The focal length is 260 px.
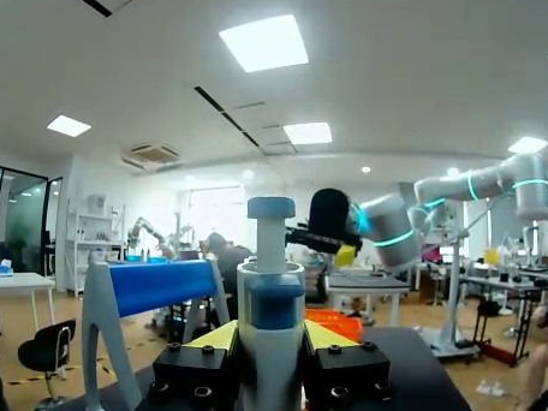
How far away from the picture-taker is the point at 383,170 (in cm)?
458.6

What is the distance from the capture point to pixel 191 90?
2.45 meters

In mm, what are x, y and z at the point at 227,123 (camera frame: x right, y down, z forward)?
(-608, -1105, 3249)

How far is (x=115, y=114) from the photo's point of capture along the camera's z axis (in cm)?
269.9

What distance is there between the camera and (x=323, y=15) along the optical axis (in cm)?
147.9

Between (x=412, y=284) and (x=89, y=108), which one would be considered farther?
(x=412, y=284)

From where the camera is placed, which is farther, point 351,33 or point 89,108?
point 89,108

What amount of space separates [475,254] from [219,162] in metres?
5.95

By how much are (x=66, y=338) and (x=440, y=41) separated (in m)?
3.17

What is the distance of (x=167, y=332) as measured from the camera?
2.49 m

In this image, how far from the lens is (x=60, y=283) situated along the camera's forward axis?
3.29m

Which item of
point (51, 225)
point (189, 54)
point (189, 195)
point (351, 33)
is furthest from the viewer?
point (189, 195)

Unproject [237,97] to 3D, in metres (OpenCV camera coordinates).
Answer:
(-0.402, -1.210, 2.664)

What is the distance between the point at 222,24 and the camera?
1.58 metres

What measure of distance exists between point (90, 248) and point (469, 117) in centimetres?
623.5

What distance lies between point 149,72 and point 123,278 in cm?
247.6

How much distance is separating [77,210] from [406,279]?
20.325ft

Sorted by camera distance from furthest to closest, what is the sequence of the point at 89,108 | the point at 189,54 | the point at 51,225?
the point at 51,225 > the point at 89,108 > the point at 189,54

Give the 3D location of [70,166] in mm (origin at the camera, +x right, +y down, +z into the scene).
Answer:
(-3805, -838, 3639)

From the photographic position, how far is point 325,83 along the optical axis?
2.38 metres

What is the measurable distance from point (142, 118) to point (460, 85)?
376.9 centimetres

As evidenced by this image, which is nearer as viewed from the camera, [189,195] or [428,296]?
[428,296]

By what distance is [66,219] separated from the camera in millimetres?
3456
